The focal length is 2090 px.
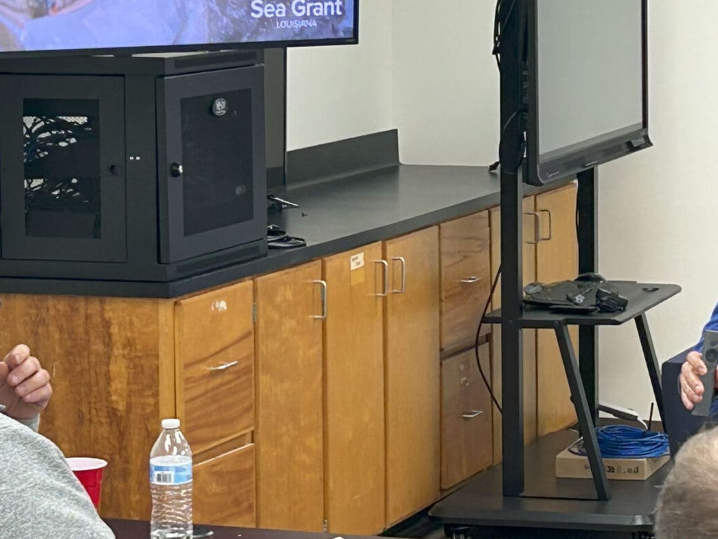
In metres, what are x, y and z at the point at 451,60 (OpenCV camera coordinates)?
(0.34, -0.76, 7.59)

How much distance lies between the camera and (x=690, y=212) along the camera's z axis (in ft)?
24.1

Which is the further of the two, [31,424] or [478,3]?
[478,3]

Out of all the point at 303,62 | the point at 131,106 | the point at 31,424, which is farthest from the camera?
the point at 303,62

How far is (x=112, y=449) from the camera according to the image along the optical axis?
16.3ft

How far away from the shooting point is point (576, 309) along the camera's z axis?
609 centimetres

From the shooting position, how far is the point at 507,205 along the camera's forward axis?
6023 mm

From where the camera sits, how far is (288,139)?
684 cm

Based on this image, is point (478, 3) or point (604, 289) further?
point (478, 3)

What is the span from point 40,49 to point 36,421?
138 cm

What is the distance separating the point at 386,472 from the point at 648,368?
1318 millimetres

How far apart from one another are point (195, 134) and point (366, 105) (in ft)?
8.28

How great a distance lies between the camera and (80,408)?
16.4 feet

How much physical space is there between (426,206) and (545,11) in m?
0.80

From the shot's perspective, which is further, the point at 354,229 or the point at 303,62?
the point at 303,62

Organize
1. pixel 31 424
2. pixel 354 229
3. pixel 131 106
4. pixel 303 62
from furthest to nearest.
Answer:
pixel 303 62 → pixel 354 229 → pixel 131 106 → pixel 31 424

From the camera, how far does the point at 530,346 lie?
689 cm

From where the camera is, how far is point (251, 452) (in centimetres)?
535

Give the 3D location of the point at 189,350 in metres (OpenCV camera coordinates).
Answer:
(-0.39, 0.19, 4.98)

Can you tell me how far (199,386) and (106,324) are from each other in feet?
0.91

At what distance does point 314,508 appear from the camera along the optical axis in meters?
5.71

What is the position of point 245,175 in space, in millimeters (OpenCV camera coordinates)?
(-282, -235, 5267)

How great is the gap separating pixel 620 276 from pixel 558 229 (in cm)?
45
